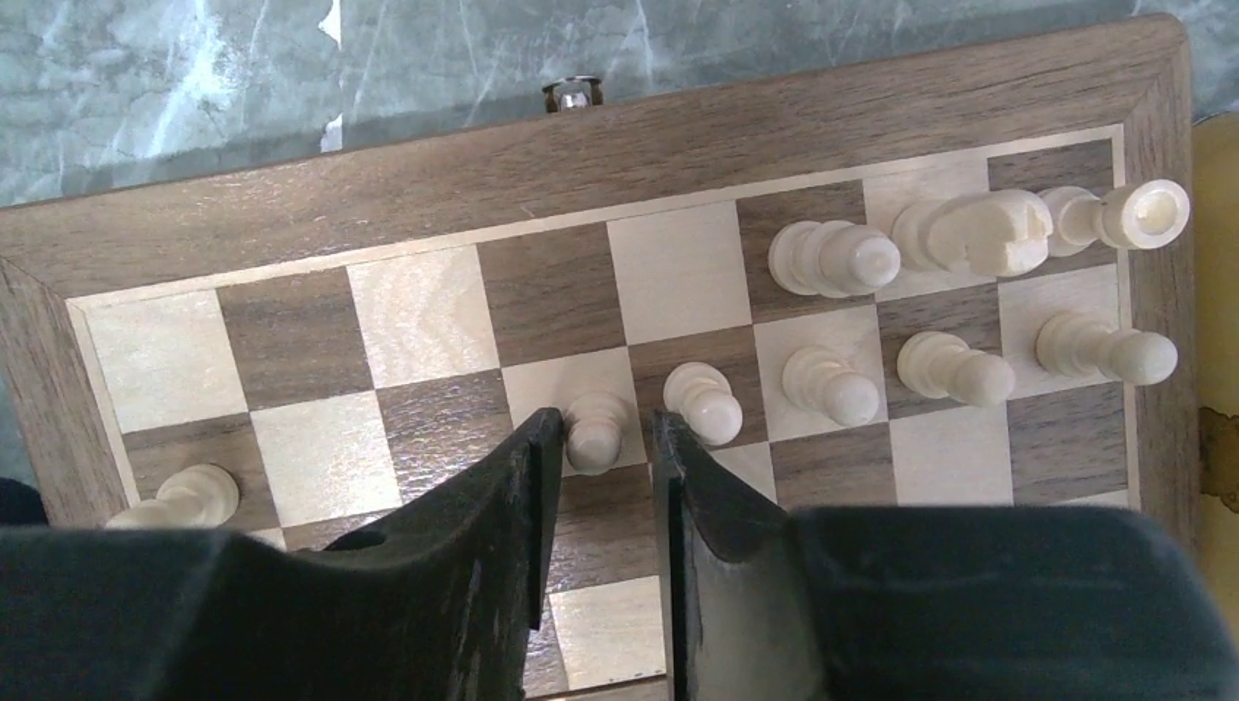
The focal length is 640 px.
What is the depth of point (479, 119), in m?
0.166
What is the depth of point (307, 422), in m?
0.152
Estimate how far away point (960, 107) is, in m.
0.148
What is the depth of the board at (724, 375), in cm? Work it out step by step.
Real size ~ 28.6 cm
Edge pixels: (46, 493), (1190, 295)
Size in the image = sqrt((1190 - 46)**2 + (493 - 295)**2) = 1161 px
Depth = focal length * real size / size in the image = 640 * 28.6 / 1161 = 15.8 cm
